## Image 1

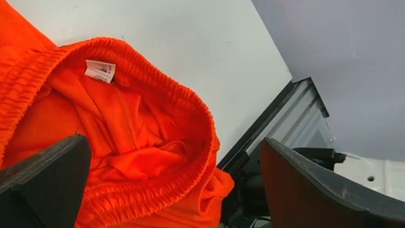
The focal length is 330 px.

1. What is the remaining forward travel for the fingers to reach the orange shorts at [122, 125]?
Roughly 10.8 centimetres.
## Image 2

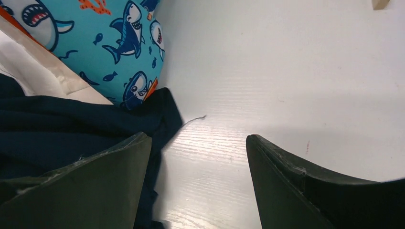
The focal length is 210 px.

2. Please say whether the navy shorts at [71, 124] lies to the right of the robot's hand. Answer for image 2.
No.
